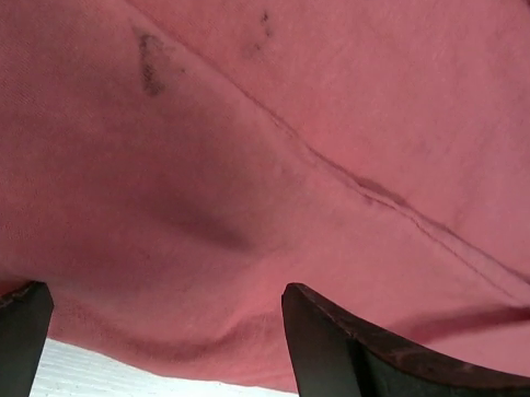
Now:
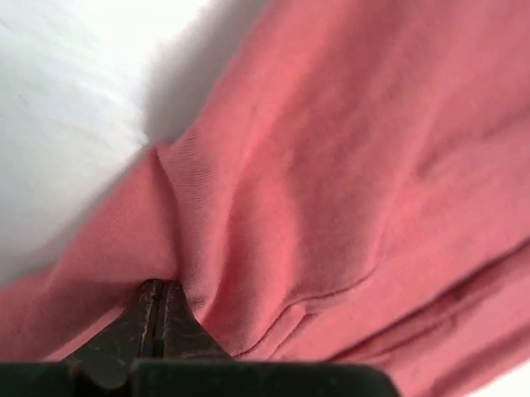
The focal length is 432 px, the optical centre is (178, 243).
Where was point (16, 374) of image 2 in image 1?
on the gripper
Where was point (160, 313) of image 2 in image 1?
on the gripper
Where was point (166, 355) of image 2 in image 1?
on the gripper
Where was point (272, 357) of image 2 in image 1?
out of view
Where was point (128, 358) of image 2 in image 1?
on the gripper
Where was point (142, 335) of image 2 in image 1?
on the gripper
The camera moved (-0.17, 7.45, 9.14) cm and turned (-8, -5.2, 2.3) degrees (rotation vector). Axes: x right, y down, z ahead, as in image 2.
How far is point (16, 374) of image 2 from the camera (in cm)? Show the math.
Match in image 1: it moves with the camera, so can't triangulate
Estimated depth ≈ 3.4 cm
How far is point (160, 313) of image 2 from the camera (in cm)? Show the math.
Match in image 1: it moves with the camera, so can't triangulate
Estimated depth ≈ 11.2 cm
